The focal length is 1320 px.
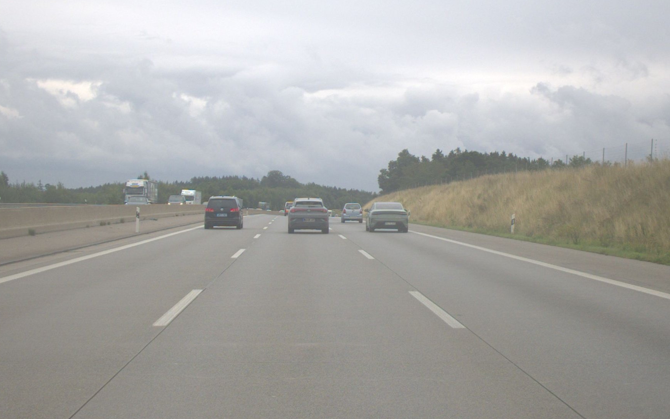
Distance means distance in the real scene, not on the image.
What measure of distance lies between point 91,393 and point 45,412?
3.53ft

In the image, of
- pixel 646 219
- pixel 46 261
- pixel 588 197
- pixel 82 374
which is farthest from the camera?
pixel 588 197

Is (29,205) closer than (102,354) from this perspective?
No

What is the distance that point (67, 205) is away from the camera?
158ft

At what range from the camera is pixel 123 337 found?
14.1m

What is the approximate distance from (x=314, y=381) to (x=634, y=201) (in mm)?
46798

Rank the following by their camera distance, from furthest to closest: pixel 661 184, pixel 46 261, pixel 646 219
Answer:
pixel 661 184, pixel 646 219, pixel 46 261

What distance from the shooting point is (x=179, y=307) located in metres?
18.0

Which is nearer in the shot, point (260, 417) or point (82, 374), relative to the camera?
point (260, 417)

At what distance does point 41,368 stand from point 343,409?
3288 mm

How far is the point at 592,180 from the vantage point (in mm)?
72340

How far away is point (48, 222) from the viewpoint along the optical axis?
145ft

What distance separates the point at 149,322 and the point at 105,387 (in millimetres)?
5451

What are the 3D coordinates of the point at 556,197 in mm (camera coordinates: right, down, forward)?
(12583, -680, 74666)

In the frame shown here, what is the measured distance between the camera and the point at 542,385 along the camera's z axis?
1087 cm

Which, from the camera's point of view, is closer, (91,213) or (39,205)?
(39,205)

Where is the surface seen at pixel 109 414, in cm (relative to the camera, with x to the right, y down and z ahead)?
(-159, 143, 924)

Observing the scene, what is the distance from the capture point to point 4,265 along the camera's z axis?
91.8 feet

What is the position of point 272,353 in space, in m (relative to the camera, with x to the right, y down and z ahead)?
(-0.61, 1.39, 12.72)

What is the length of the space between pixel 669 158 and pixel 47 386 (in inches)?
2060

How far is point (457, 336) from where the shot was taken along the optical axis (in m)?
14.6

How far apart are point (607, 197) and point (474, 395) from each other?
5261cm

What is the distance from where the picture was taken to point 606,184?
65749mm
